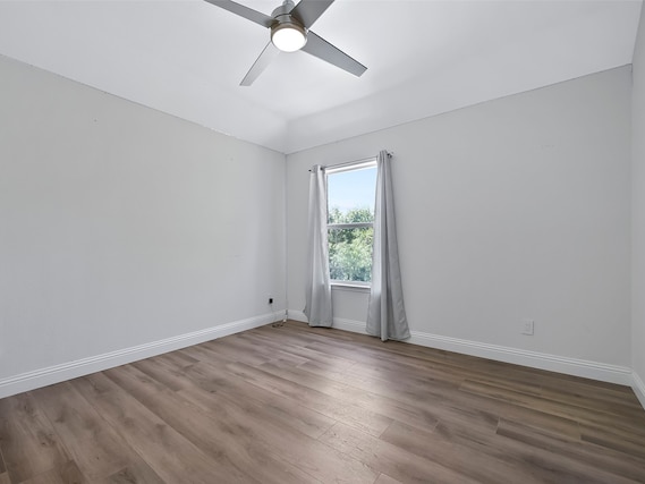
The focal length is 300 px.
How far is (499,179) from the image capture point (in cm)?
288

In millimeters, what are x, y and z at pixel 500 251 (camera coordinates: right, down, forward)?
(1661, 86, 2867)

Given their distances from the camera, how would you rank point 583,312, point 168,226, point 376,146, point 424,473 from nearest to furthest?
point 424,473 → point 583,312 → point 168,226 → point 376,146

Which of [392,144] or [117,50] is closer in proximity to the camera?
[117,50]

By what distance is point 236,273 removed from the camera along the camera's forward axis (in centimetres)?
374

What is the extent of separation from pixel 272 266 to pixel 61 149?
2.65m

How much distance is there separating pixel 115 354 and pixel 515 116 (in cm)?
426

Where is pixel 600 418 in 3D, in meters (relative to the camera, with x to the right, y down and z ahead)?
(1.71, 1.09, 1.92)

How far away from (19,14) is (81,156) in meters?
0.97

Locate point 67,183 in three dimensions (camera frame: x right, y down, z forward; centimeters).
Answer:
(-212, -49, 234)

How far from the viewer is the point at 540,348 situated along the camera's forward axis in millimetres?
2673

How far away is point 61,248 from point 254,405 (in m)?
2.00

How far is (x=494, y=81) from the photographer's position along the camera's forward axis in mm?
2767

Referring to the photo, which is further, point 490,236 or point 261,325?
point 261,325

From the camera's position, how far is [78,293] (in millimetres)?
2388

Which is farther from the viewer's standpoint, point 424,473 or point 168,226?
point 168,226

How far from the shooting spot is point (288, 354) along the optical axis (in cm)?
297

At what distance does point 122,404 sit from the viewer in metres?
1.97

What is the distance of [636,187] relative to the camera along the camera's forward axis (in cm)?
226

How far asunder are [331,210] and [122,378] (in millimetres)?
2961

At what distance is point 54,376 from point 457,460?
2.88 meters

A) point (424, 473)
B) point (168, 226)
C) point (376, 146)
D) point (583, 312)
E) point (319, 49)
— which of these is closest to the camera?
point (424, 473)

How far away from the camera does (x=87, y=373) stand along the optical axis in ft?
7.87
